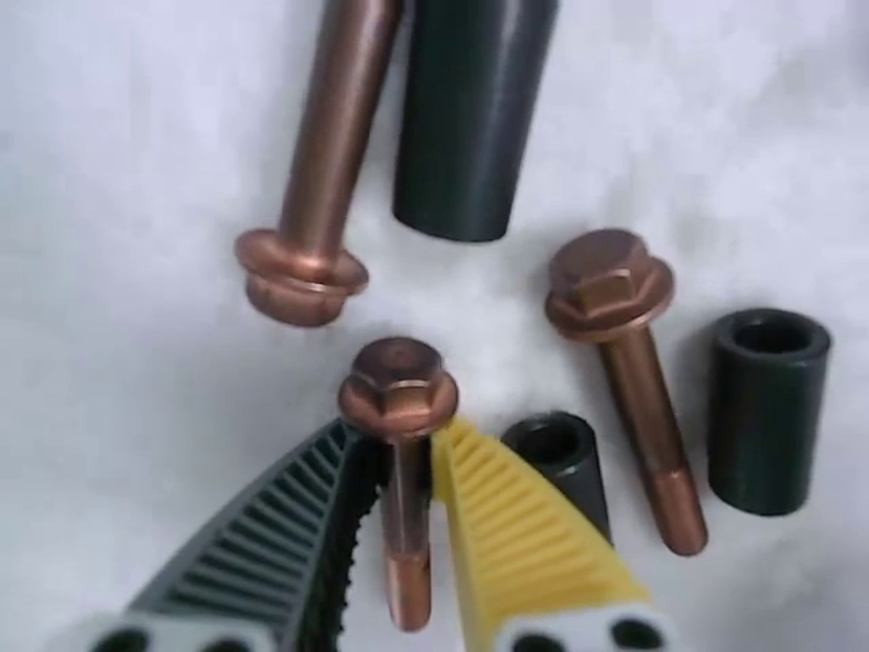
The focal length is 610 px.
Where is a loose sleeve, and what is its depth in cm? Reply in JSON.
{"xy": [767, 409], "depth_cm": 10.6}
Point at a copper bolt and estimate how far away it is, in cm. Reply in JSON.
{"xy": [397, 385], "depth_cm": 10.2}
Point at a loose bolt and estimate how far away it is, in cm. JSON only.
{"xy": [618, 353], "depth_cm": 10.7}
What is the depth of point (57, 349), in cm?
12.0
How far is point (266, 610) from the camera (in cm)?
7.8
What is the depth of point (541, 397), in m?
0.124
